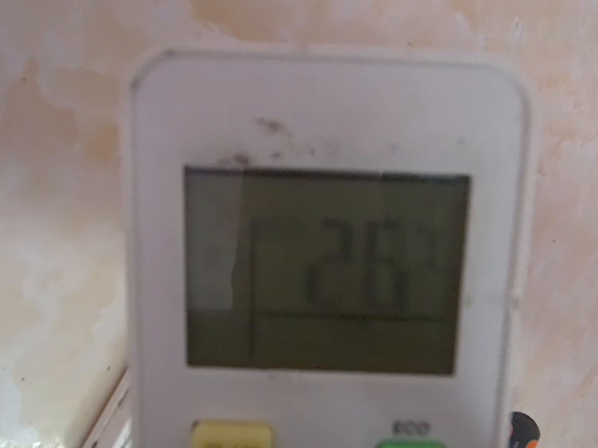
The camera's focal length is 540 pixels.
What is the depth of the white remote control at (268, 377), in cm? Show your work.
Real size ≈ 5.2 cm
Endpoints: (132, 377), (509, 377)
Apparent size = 509 - 132 = 377 px
Distance = focal length * real size / apparent size = 540 * 5.2 / 377 = 7.4 cm
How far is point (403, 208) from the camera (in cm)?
7.0
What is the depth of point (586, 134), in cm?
42.0
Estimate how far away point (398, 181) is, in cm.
6.9
